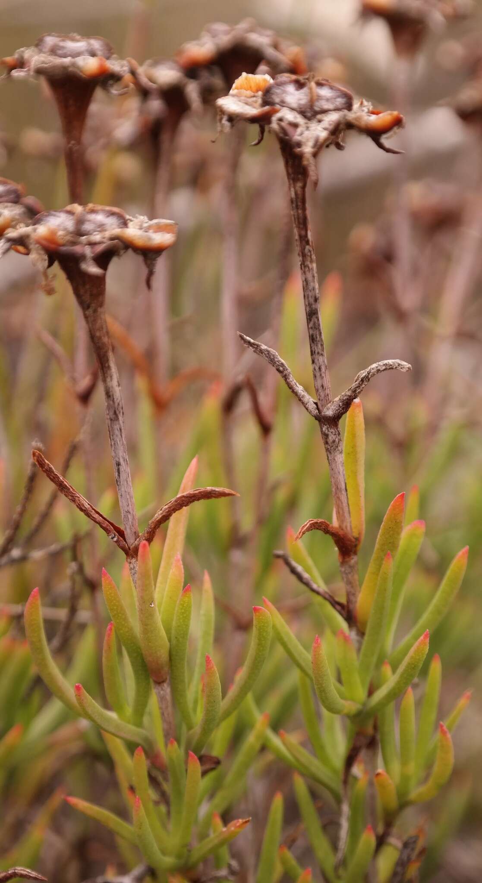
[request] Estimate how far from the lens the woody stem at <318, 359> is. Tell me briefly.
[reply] It's 4 inches away.
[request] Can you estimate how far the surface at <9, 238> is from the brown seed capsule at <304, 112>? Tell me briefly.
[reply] Around 1 inch.
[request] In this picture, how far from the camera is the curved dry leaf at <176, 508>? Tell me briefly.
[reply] Close to 4 inches.
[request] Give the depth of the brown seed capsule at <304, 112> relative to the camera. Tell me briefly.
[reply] About 4 inches from the camera.
